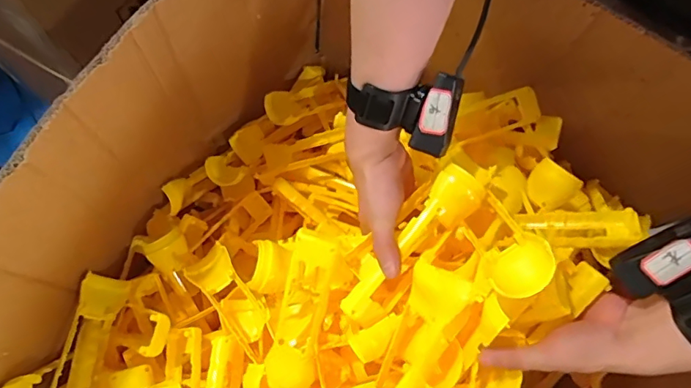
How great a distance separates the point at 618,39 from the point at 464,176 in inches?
7.88

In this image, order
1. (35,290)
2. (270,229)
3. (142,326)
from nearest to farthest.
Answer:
(35,290), (142,326), (270,229)

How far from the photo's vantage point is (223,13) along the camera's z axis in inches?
18.81

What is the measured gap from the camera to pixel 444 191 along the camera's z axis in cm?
42.8

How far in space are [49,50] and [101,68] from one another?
29.7 centimetres

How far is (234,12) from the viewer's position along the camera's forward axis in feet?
1.607

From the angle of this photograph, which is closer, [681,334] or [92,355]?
[681,334]

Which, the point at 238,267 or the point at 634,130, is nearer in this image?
the point at 634,130

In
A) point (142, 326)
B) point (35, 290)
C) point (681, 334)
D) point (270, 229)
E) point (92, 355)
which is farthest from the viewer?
point (270, 229)

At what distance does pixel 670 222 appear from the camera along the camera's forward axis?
0.588 meters

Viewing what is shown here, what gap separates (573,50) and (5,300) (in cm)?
58.3

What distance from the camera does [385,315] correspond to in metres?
0.428

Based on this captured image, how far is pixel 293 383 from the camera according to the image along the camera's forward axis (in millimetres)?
468

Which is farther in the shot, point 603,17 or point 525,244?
point 603,17

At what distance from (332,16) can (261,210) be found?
0.895 ft

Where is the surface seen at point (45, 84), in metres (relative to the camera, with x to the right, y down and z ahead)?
(-0.610, -0.222, 0.936)

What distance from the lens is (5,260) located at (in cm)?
38.8

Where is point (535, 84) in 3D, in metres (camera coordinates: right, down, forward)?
(0.212, -0.123, 0.544)

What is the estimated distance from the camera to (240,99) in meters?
0.644

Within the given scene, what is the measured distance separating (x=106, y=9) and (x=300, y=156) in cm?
32.3

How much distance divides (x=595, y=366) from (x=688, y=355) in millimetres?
63

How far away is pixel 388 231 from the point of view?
1.383 ft

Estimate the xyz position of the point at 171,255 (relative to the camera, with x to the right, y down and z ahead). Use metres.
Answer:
(-0.203, 0.072, 0.551)
